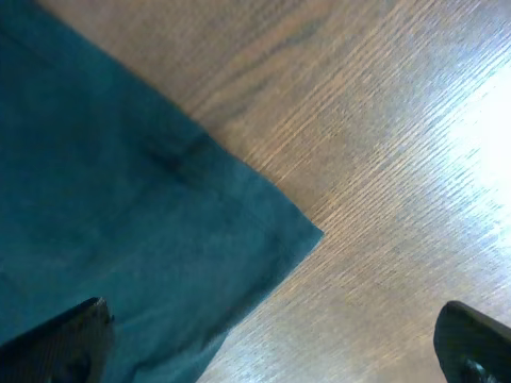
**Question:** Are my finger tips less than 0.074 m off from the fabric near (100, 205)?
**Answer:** no

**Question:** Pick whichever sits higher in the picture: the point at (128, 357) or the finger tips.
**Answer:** the finger tips

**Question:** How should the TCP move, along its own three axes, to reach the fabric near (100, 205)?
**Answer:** left: 0.105 m, down: 0.023 m, forward: 0.111 m

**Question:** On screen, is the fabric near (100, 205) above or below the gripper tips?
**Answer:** above

